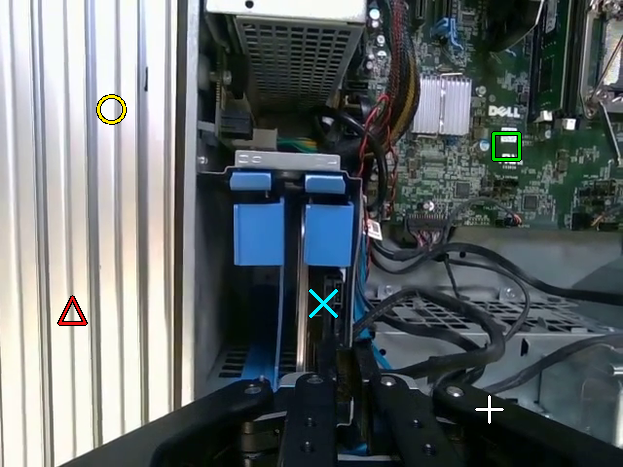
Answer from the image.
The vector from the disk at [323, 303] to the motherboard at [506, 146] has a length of 228 millimetres.
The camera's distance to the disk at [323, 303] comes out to 175 millimetres.
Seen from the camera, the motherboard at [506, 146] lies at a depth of 309 millimetres.
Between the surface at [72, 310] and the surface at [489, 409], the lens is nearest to the surface at [489, 409].
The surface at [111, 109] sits 293 millimetres from the camera.
